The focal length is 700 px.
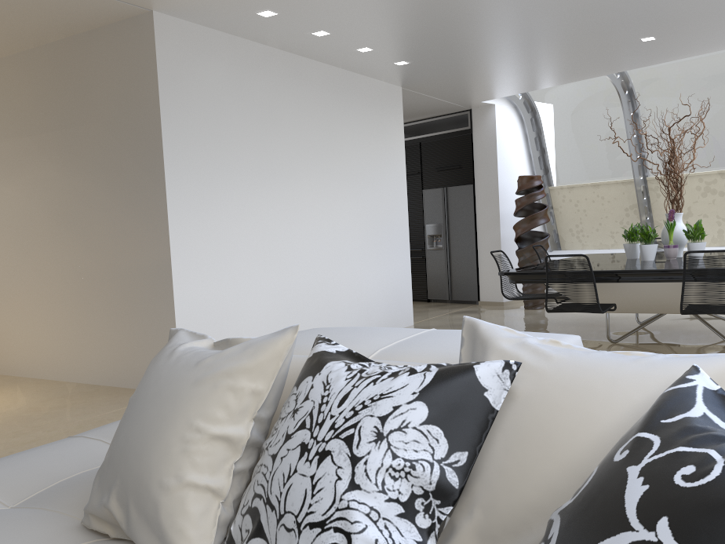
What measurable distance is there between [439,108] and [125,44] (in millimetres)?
5547

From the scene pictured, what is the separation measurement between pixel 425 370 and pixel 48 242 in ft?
18.5

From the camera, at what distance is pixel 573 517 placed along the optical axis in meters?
0.92

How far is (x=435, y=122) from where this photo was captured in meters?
11.4

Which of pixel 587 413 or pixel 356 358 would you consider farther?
pixel 356 358

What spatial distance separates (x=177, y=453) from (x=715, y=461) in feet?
3.44

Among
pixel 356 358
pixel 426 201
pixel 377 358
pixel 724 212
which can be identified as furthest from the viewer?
pixel 426 201

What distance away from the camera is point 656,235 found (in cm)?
657

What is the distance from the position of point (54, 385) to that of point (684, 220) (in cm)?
804

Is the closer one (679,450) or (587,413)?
(679,450)

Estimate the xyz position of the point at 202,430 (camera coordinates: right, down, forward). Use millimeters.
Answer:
(-338, 336, 1475)

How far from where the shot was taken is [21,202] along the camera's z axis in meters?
6.30

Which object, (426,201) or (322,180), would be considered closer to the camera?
(322,180)

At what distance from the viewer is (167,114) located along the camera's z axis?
5329 millimetres

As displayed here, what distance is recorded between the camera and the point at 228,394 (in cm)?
151

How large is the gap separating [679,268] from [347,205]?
339 cm

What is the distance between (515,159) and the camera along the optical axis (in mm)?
10289

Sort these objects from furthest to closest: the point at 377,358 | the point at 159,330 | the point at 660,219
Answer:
the point at 660,219
the point at 159,330
the point at 377,358

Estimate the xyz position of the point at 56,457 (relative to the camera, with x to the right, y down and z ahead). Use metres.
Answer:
(-0.99, 0.60, 2.27)

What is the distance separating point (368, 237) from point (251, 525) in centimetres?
645

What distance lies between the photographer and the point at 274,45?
20.9 feet

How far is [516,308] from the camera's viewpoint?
966 centimetres

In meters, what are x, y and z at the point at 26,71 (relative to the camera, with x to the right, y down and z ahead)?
(-2.93, -1.74, 6.12)
